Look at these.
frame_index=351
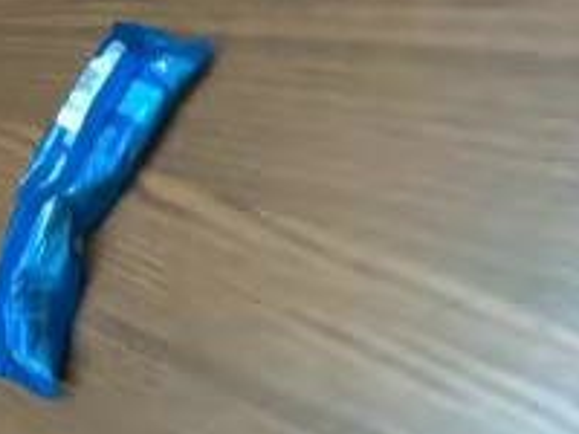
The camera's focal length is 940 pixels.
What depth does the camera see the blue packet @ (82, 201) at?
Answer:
The camera sees the blue packet @ (82, 201) at a depth of 44.1 cm.
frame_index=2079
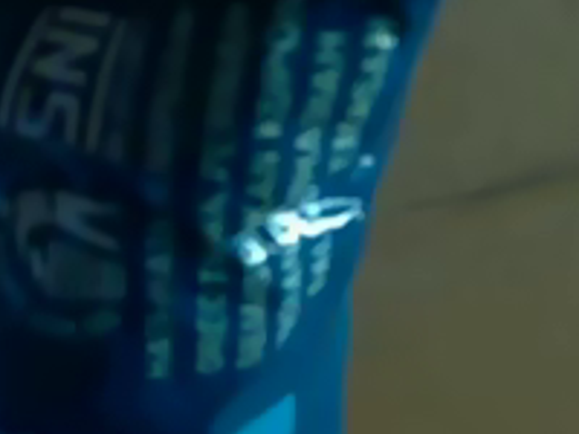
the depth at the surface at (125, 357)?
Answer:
The distance from the camera to the surface at (125, 357) is 5.4 cm.
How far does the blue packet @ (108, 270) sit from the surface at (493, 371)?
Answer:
Between the surface at (493, 371) and the blue packet @ (108, 270), the distance is 16.7 cm.
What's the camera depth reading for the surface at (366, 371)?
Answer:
By my estimate, the surface at (366, 371) is 20.8 cm from the camera.
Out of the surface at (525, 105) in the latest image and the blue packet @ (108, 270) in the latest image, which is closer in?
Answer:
Checking the surface at (525, 105) in the latest image against the blue packet @ (108, 270) in the latest image, the one with less depth is the blue packet @ (108, 270) in the latest image.
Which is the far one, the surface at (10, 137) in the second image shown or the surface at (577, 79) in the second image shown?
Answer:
When the surface at (10, 137) in the second image shown and the surface at (577, 79) in the second image shown are compared by camera distance, the farther is the surface at (577, 79) in the second image shown.
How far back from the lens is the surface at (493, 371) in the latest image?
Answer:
The camera depth at the surface at (493, 371) in the latest image is 20.7 cm.
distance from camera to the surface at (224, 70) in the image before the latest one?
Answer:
By my estimate, the surface at (224, 70) in the image before the latest one is 46.0 cm from the camera.
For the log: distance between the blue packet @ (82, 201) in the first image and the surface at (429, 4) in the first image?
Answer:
The 3D distance between the blue packet @ (82, 201) in the first image and the surface at (429, 4) in the first image comes to 18.1 cm.
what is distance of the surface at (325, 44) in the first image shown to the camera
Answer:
The z-distance from the camera to the surface at (325, 44) in the first image shown is 44.5 cm.
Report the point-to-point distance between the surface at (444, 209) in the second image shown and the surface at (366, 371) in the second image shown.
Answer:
The segment joining the surface at (444, 209) in the second image shown and the surface at (366, 371) in the second image shown has a length of 4.0 cm.
